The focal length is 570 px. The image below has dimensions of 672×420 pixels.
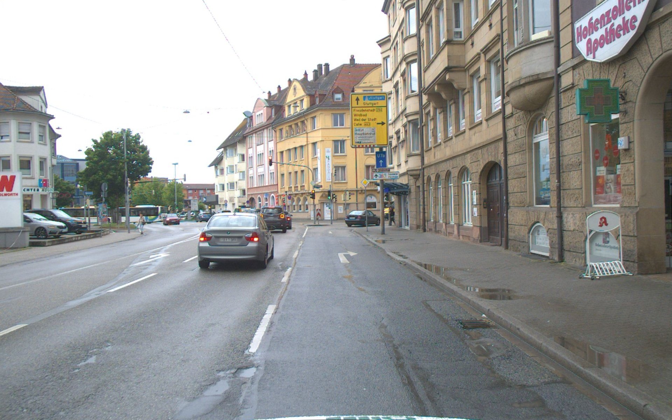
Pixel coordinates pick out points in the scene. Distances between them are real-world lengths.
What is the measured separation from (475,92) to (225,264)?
1246 centimetres

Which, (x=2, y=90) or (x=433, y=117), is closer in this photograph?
(x=433, y=117)

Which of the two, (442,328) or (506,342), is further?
(442,328)

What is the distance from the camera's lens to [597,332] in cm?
661

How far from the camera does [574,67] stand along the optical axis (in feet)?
42.4

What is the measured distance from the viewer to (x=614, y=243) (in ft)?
38.5

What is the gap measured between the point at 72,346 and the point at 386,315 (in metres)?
4.10

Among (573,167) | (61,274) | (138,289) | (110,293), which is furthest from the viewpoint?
(61,274)

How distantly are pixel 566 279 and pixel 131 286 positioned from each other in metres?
8.45

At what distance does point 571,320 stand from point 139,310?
6.15m

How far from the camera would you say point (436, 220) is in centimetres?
2897

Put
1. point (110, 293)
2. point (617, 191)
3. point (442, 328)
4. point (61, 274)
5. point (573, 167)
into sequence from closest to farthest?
point (442, 328) → point (110, 293) → point (617, 191) → point (573, 167) → point (61, 274)

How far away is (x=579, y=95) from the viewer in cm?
1072

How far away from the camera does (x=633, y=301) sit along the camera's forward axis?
8.26 metres

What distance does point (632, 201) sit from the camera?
10795mm

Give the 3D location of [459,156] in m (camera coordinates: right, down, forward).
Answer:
(4.99, -2.04, 23.95)

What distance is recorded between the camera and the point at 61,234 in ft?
106

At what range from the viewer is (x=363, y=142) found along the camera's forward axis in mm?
30972

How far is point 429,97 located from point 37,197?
45880mm

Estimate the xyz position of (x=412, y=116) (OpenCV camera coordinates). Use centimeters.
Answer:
(415, -500, 3299)

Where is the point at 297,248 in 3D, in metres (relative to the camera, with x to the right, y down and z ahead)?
(-1.69, 1.52, 21.67)

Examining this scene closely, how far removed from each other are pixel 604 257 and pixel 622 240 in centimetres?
107

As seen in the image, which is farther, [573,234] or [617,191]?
[573,234]
